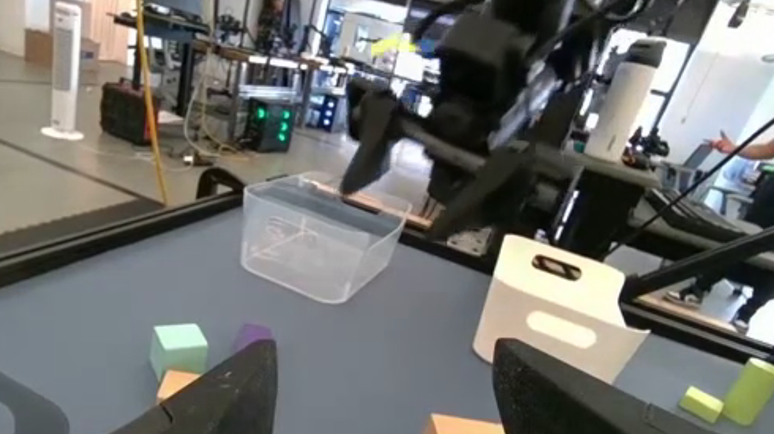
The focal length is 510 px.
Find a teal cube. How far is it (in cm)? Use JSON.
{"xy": [177, 341], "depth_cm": 34.6}
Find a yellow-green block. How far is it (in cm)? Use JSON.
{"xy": [760, 381], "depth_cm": 47.3}
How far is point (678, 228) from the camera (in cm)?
104.3
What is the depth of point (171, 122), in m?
4.295
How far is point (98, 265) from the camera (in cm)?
47.1
